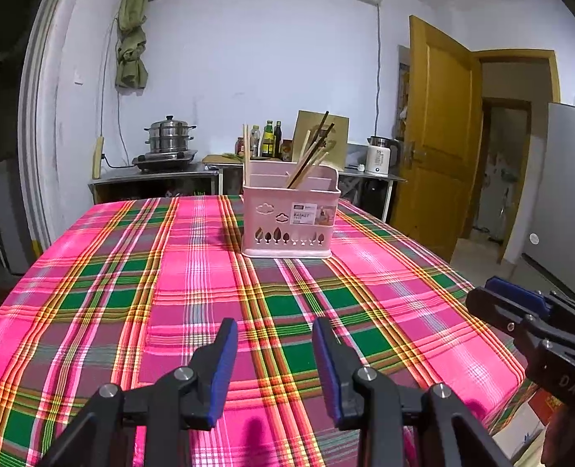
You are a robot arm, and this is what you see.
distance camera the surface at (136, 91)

132 centimeters

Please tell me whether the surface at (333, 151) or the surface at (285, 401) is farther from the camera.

The surface at (333, 151)

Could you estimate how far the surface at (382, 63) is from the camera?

156 centimeters

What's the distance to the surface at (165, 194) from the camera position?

130 centimeters

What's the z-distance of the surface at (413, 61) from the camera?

124 centimeters

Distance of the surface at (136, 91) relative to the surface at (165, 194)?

83 centimeters

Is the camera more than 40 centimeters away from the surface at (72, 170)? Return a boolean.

True

